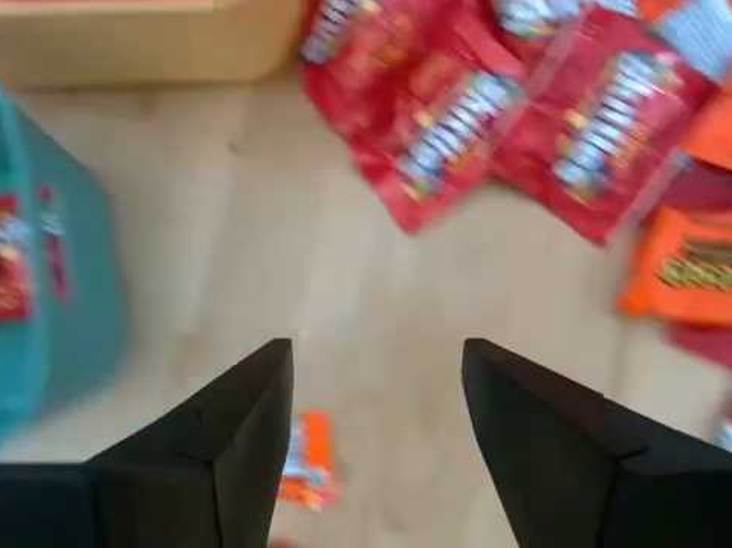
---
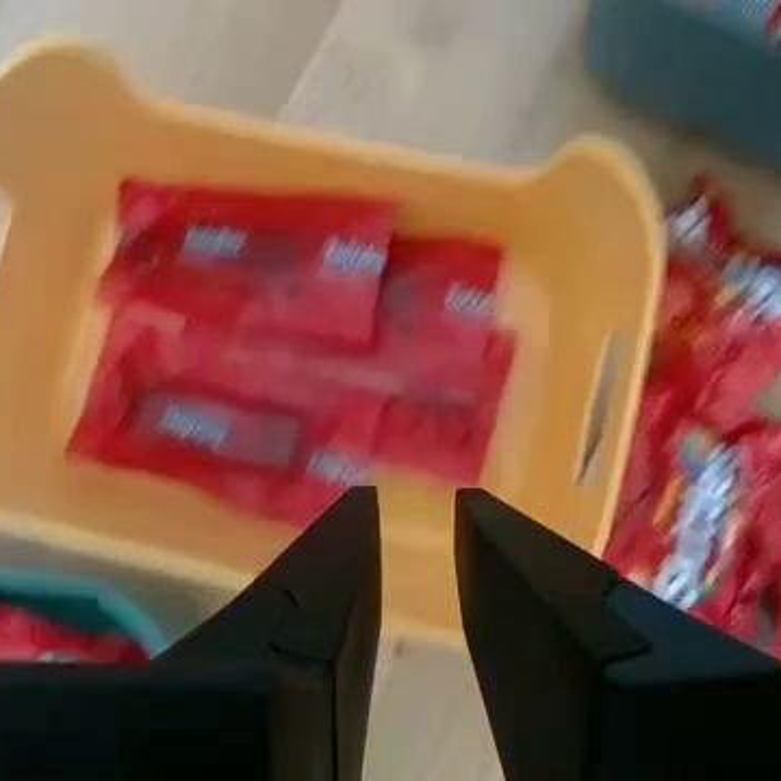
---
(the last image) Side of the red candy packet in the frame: left.
